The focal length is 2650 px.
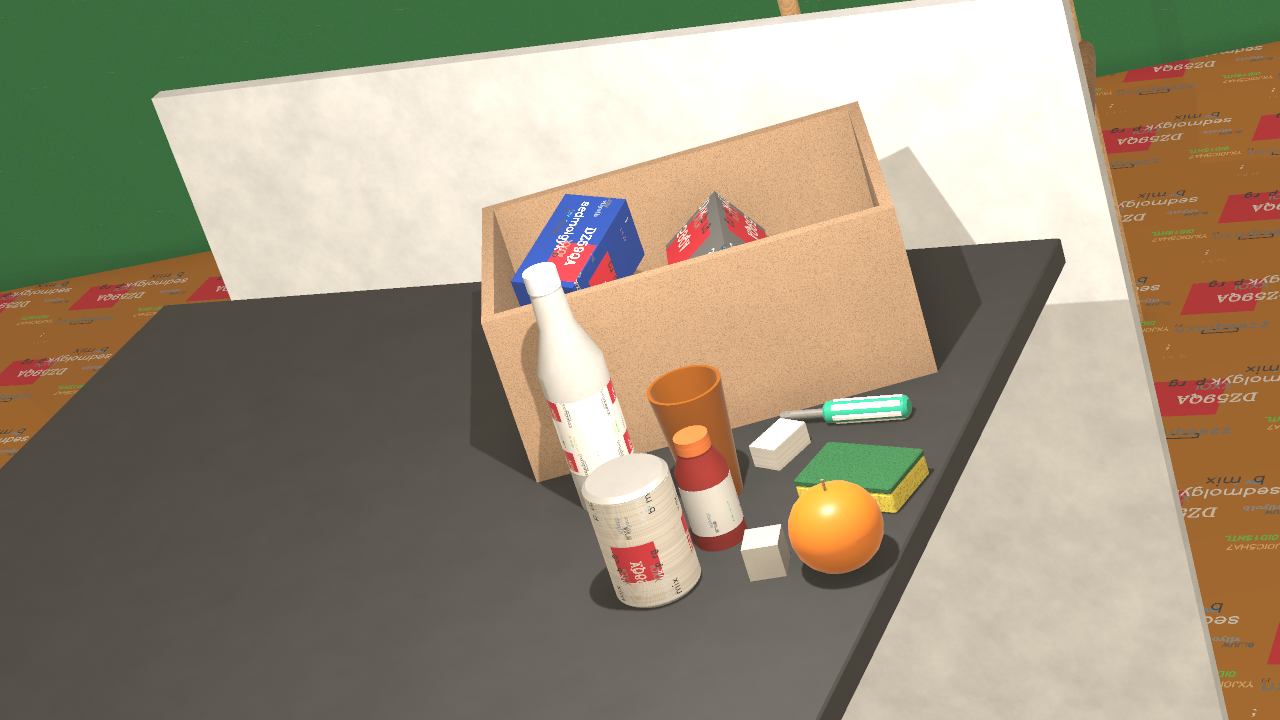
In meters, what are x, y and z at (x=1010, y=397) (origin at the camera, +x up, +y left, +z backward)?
(-0.040, -0.398, -2.849)

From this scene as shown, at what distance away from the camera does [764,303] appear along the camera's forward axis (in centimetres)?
236.4

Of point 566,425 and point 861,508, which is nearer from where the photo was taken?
point 861,508

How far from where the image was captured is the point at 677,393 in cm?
230.8

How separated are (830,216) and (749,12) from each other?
2.28 m

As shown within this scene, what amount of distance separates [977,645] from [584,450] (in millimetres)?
883

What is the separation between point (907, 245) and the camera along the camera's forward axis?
279.6 cm

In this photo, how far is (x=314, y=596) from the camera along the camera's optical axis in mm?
2365

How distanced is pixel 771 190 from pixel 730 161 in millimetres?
51

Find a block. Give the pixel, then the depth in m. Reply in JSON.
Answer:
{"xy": [765, 552], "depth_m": 2.167}

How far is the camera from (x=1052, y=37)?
8.550 ft

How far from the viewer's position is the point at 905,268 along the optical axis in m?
2.36

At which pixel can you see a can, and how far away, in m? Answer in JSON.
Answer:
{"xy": [641, 530], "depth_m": 2.152}

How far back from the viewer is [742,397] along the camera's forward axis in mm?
2405

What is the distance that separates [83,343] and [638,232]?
264.4 centimetres

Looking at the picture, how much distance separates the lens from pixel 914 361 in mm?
2398

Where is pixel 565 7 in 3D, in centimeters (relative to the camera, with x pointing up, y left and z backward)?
(64.8, 13.7, -487.5)

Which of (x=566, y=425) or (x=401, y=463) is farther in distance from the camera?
(x=401, y=463)

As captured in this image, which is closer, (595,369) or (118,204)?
(595,369)
